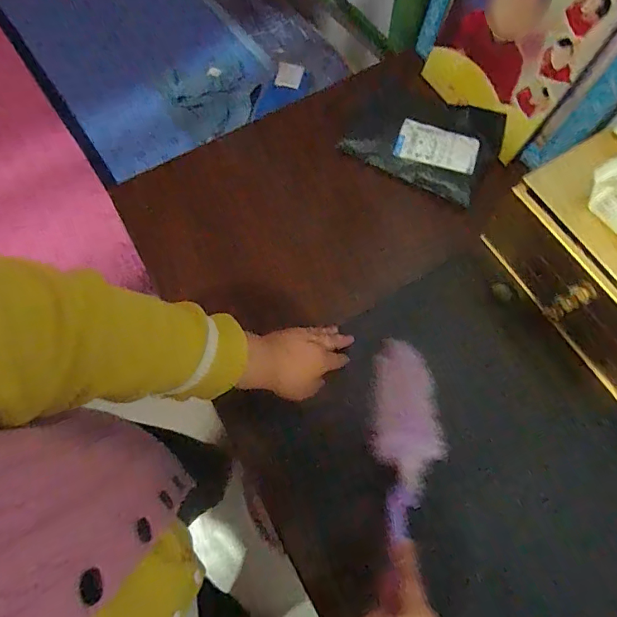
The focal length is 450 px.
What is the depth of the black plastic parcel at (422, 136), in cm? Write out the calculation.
Endpoints: (359, 110), (491, 166)
Physical size ≈ 24.3 cm
Size in pixels = √((491 − 359)² + (166 − 110)²) = 143 px
Distance from the camera = focal length × physical size ÷ size in pixels = 450 × 24.3 ÷ 143 = 76.5 cm
